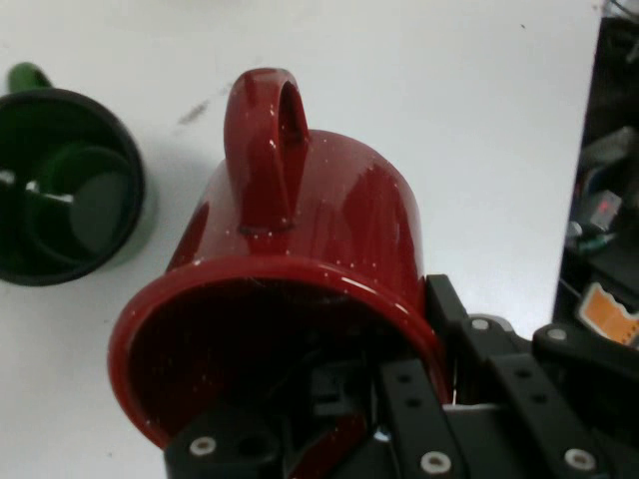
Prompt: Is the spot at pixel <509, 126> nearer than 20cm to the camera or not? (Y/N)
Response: N

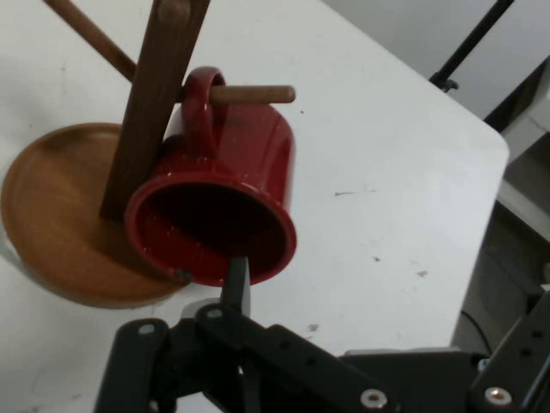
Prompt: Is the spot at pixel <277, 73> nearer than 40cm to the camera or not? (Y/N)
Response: N

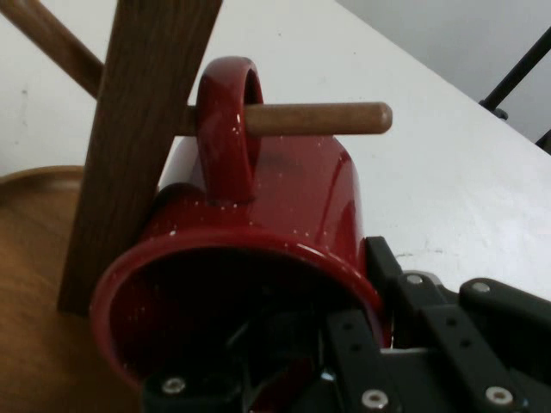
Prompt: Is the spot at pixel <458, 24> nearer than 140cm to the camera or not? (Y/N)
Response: Y

